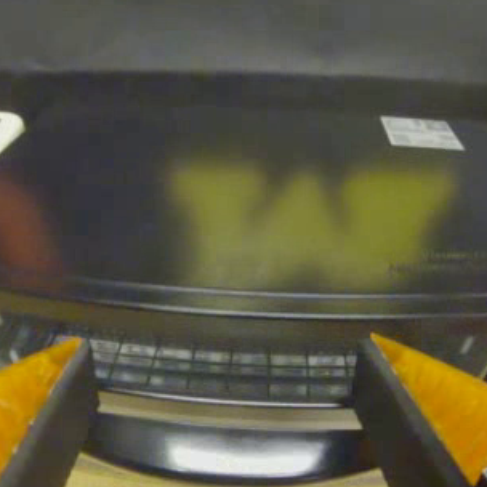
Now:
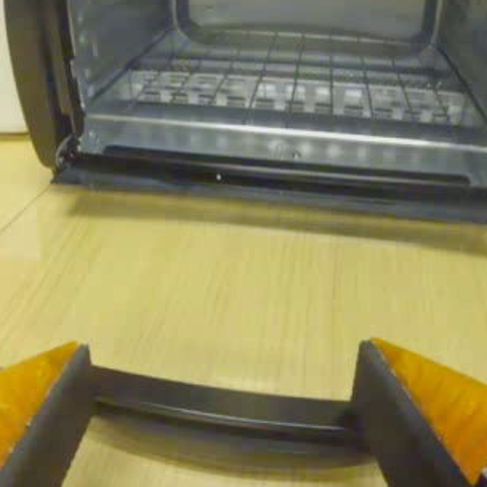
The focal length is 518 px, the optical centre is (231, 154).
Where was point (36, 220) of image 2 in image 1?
out of view
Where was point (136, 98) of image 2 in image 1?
hidden
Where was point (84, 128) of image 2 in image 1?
hidden
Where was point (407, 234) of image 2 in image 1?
out of view
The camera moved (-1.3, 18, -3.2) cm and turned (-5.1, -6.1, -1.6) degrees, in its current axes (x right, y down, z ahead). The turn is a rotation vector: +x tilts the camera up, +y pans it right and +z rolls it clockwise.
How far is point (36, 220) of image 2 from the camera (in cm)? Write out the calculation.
In image 1: out of view, so can't triangulate
Depth by eye ≈ 30.1 cm
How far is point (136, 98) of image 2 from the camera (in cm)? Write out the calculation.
In image 1: hidden, so can't triangulate
Depth by eye ≈ 34.7 cm
